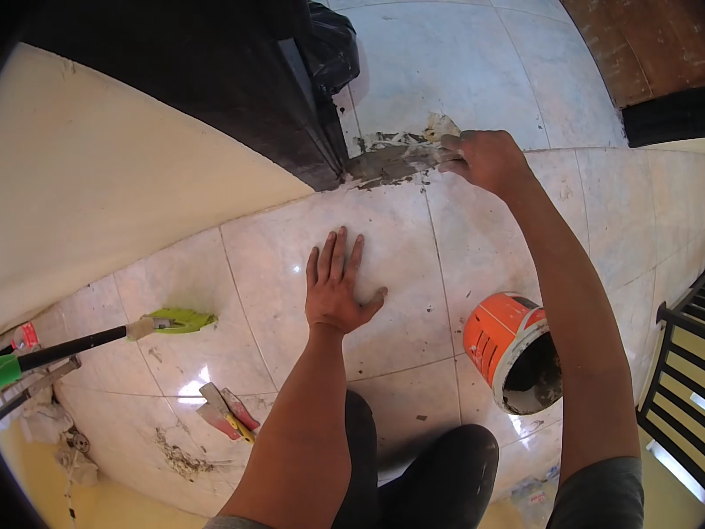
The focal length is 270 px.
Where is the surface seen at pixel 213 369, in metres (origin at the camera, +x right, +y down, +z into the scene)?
(-0.331, 0.244, 0.548)

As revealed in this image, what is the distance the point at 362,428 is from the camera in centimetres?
42.4

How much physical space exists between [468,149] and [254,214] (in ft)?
1.248

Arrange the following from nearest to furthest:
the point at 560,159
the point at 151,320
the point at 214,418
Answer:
the point at 151,320, the point at 560,159, the point at 214,418

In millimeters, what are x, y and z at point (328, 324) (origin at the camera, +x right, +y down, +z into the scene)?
(-43, 103, 465)

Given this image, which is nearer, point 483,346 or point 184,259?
point 483,346

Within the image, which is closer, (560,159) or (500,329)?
(500,329)

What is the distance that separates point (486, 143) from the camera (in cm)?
31.0

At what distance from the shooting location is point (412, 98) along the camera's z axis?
1.379 ft

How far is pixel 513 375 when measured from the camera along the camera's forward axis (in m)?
0.447

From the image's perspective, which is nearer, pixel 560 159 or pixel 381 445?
pixel 560 159

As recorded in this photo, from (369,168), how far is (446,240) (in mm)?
192

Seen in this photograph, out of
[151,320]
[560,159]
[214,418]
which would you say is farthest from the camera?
[214,418]

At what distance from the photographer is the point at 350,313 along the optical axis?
18.36 inches

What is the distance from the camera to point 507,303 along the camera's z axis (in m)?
0.436

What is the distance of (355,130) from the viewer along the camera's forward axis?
1.442 feet

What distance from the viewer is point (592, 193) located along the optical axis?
1.450 ft

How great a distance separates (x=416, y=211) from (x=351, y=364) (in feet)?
1.068

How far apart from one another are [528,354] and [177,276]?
2.554ft

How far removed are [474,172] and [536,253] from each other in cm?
13.7

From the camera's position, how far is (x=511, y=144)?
0.991 feet

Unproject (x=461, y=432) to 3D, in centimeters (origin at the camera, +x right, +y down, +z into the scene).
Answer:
(23.8, 38.0, 49.3)

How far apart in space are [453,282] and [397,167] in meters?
0.240
